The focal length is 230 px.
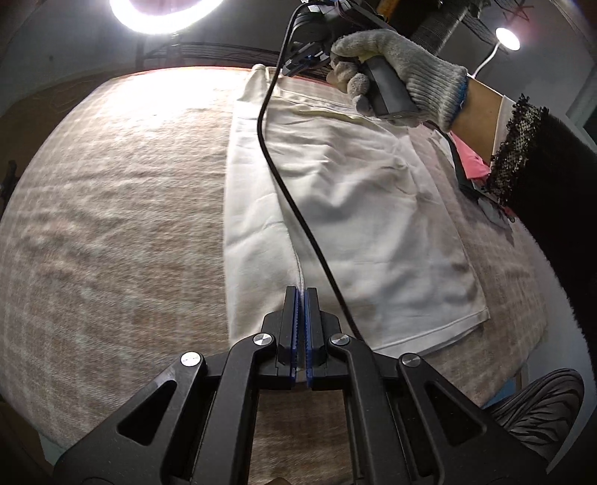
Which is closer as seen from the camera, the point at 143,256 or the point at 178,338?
the point at 178,338

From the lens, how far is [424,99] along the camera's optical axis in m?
0.155

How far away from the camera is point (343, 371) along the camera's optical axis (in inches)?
2.75

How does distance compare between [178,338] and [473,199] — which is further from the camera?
[473,199]

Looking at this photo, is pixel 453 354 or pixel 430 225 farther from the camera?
pixel 430 225

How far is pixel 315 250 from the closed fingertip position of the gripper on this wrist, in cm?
7.1

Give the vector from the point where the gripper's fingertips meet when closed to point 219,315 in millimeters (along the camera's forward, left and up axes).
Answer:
(19, 57, -21)

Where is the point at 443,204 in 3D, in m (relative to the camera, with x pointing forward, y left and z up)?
(0.321, -0.235, 0.053)

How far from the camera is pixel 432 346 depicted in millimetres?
181

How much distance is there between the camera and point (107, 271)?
13.4cm

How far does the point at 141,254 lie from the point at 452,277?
33.6 cm

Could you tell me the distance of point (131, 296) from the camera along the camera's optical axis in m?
0.134

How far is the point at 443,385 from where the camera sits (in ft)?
0.170

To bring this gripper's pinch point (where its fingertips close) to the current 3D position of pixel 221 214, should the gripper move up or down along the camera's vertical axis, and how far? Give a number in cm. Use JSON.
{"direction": "up", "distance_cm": 5.4}

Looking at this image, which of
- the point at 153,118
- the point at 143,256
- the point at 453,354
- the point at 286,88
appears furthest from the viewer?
the point at 286,88

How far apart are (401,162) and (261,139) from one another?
0.215 m

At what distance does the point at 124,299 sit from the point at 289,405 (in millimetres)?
143

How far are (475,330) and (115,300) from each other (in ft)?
1.258

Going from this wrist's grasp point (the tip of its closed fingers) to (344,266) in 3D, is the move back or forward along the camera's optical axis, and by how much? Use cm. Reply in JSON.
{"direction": "forward", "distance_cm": 6.8}

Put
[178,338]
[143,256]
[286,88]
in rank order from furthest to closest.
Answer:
1. [286,88]
2. [143,256]
3. [178,338]

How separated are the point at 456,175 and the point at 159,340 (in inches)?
22.70

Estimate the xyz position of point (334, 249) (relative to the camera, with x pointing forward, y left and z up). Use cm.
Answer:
(20.5, -3.1, -1.1)

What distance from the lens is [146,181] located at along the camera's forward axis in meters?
0.186

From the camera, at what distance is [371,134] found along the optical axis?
345 mm

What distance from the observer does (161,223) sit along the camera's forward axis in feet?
0.559

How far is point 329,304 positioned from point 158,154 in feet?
0.758

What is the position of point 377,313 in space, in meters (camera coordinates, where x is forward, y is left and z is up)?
(0.184, -0.068, -0.067)
